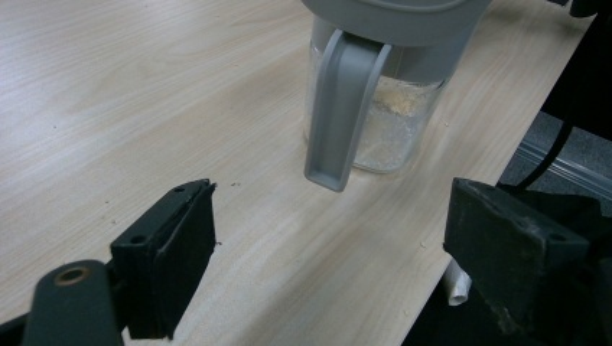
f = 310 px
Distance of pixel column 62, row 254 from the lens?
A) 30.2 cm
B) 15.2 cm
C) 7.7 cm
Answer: B
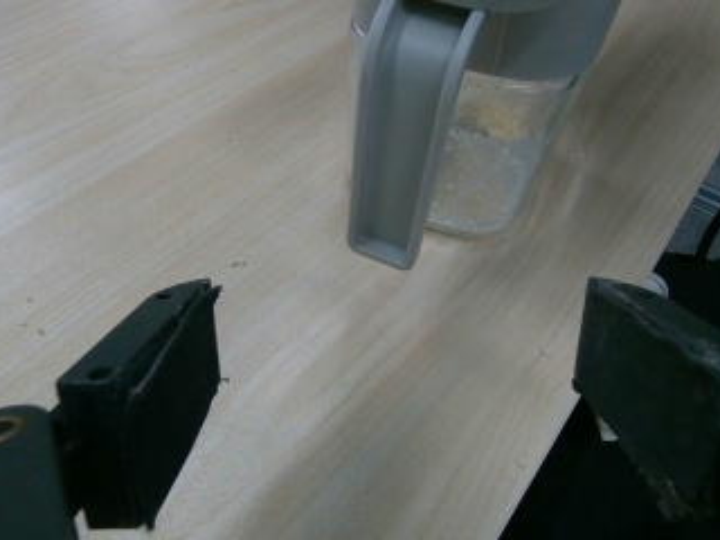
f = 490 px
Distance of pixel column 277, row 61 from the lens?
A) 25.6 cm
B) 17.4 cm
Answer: A
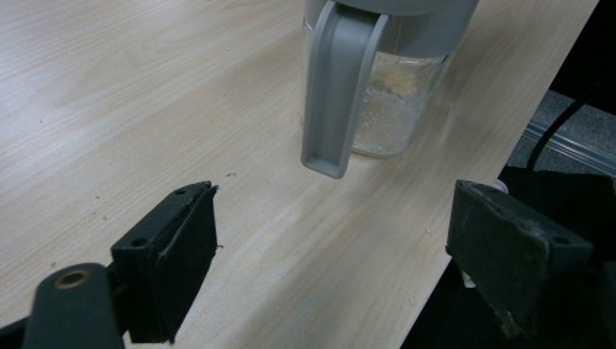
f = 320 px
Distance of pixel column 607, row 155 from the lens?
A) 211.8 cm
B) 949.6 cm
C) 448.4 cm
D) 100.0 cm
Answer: D
